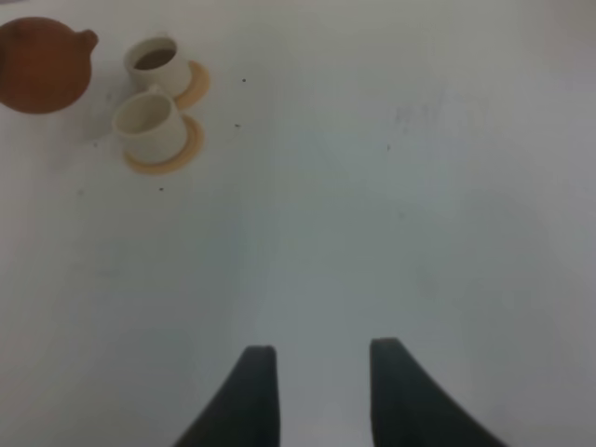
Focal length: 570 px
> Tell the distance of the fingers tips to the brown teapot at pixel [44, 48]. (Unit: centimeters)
32.3
